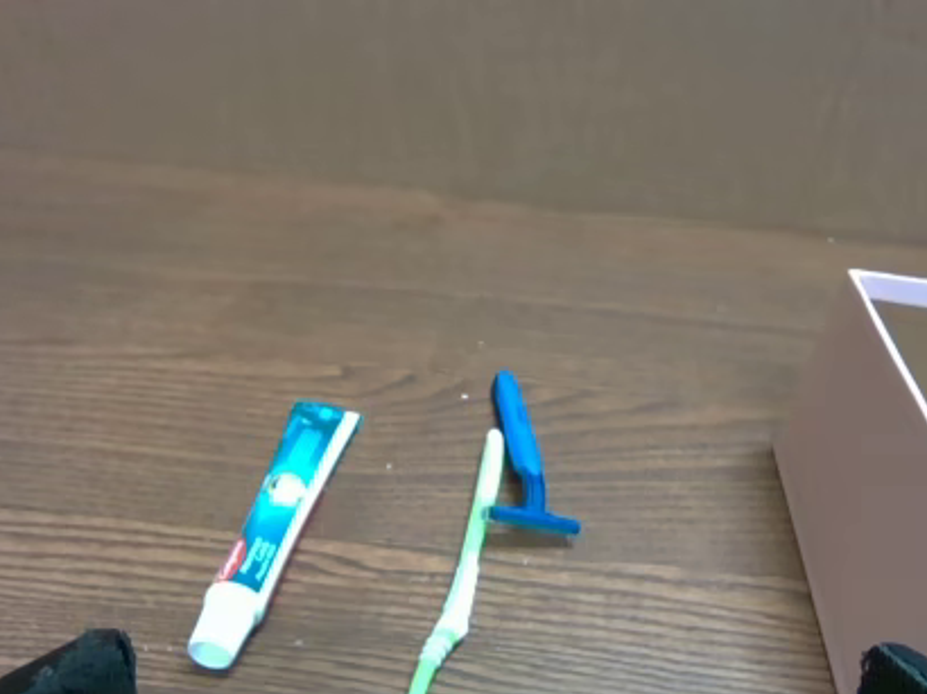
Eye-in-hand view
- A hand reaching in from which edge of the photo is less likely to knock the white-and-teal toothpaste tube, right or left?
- Right
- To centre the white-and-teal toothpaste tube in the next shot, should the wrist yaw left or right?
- Left
